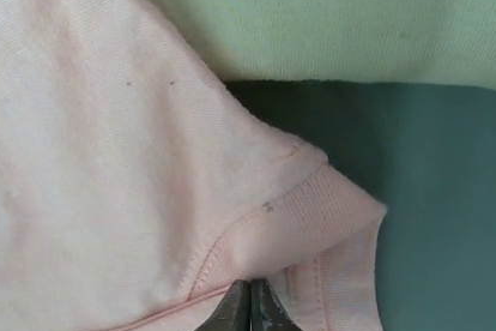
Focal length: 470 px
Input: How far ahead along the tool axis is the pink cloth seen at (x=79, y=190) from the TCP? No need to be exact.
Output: Still 2 centimetres.
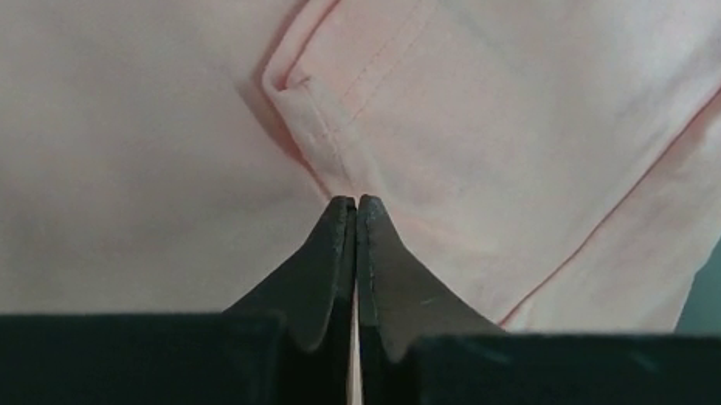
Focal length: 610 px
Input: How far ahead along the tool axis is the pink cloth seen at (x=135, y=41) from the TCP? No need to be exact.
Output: Still 2 centimetres.
